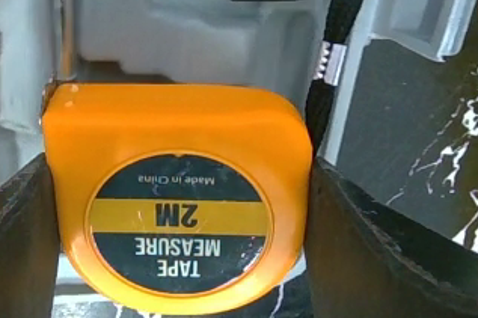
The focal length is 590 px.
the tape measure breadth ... 5.6 cm
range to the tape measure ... 13.0 cm
